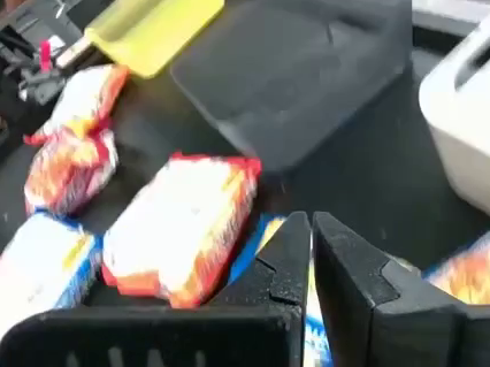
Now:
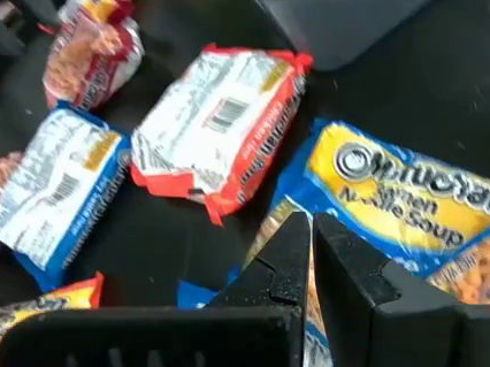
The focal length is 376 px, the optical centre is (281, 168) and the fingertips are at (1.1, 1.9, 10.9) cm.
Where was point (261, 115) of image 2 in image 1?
[220, 213]
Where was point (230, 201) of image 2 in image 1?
[191, 296]
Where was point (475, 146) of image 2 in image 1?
[394, 232]
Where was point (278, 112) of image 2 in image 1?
[234, 211]
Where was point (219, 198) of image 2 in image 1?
[181, 293]
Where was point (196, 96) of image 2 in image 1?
[164, 198]
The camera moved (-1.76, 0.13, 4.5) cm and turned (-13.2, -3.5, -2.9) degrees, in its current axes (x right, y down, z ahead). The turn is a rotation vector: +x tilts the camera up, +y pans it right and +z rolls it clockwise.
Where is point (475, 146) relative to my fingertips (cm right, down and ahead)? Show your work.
In image 1: (394, 232)
Lens distortion: small
Corrected for the turn = (394, 232) rotated by (13.2, 3.5, 2.9) degrees = (417, 151)
Disparity in x = 417 - 475 = -58 px
Pixels from centre = 417 - 281 = 136 px
Depth = (focal length * move right - pixels from centre * move ahead) / disparity = (376 * (-1.76) - 136 * 4.5) / (-58) = (-661.76 - 612) / (-58) = -1273.76 / (-58) = 22.0 cm
Right of the camera = (x - centre x) * depth / focal length = (475 - 281) * 22.0 / 376 = 11.4 cm
Down from the camera = (y - centre y) * depth / focal length = (146 - 168) * 22.0 / 376 = -1.3 cm
From the fingertips = (right, down, depth) - fingertips = (11.4, -1.3, 22.0) - (1.1, 1.9, 10.9) = (10.3, -3.2, 11.1) cm
Between the fingers? no
